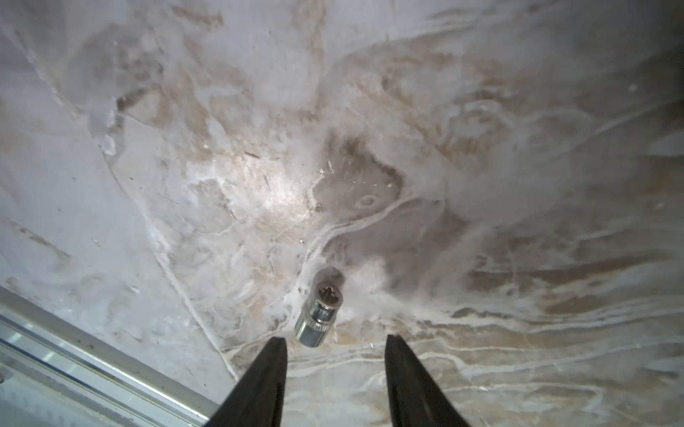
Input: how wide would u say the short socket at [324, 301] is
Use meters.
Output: 0.015 m
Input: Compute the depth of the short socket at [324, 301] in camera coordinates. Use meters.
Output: 0.105 m
